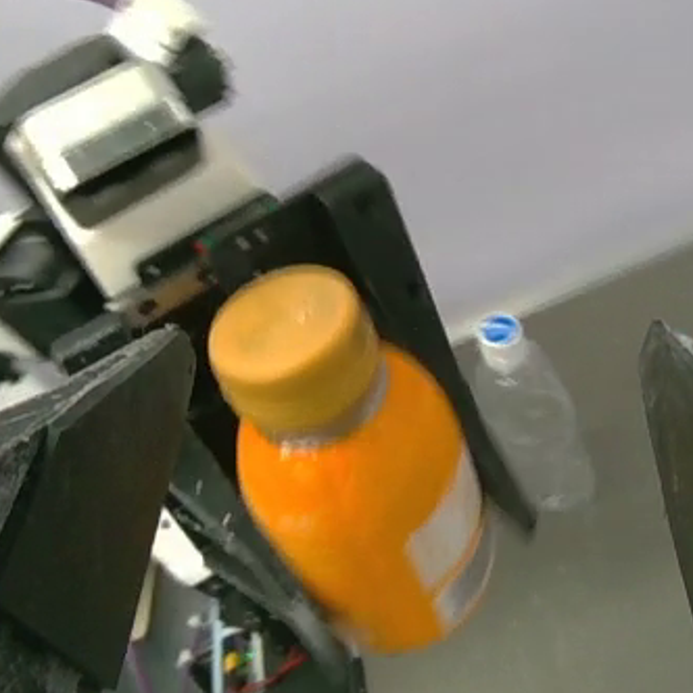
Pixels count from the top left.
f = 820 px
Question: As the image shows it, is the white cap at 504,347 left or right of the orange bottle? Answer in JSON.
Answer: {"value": "right"}

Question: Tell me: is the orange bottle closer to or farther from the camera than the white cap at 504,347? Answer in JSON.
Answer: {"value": "closer"}

